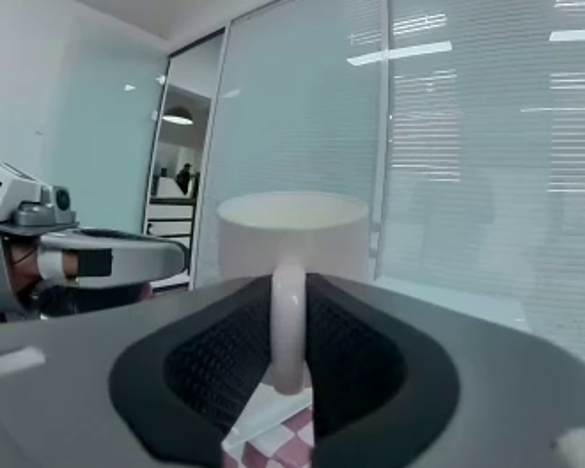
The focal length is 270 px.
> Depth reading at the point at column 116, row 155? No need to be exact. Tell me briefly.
Somewhere near 7 feet.
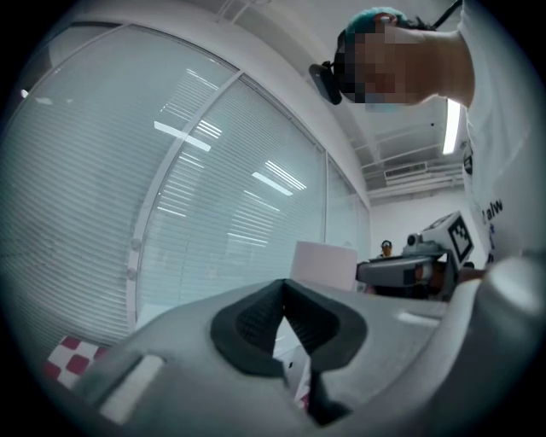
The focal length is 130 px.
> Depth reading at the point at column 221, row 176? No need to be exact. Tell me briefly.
Somewhere near 2 feet.
